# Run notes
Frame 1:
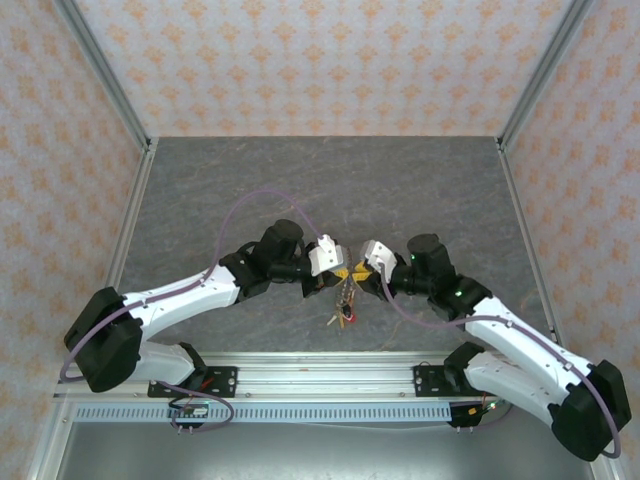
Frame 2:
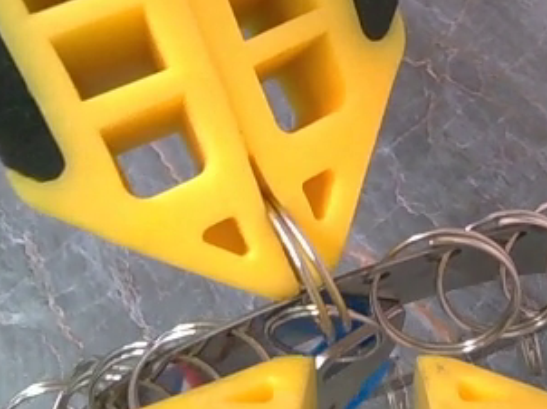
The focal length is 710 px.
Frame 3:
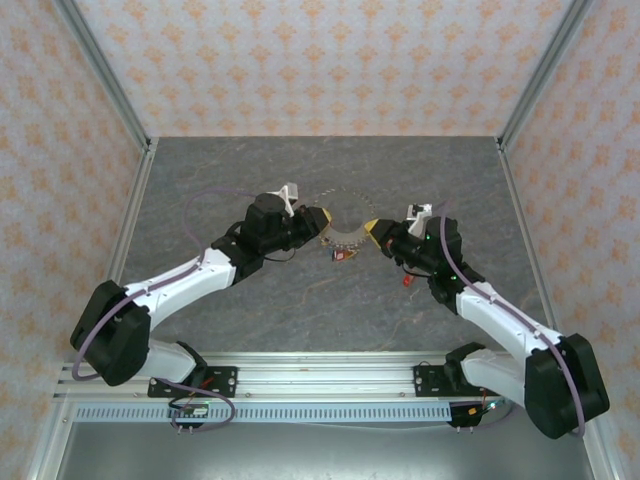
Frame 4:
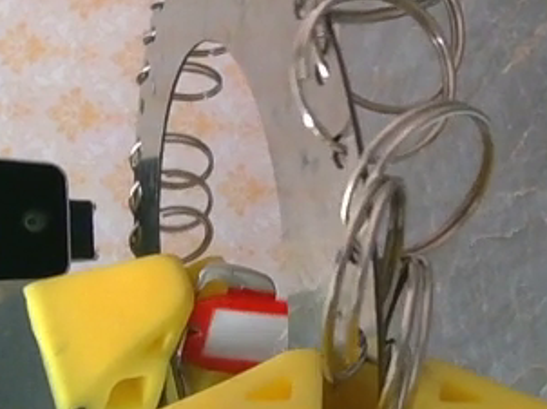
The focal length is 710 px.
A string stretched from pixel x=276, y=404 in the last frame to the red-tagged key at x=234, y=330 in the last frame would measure 10 centimetres.
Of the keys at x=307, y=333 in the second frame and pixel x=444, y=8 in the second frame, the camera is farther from pixel x=444, y=8 in the second frame.
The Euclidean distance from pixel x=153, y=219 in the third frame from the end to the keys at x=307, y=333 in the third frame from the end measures 4 centimetres.
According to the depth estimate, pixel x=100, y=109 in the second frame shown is 8 centimetres from the camera.
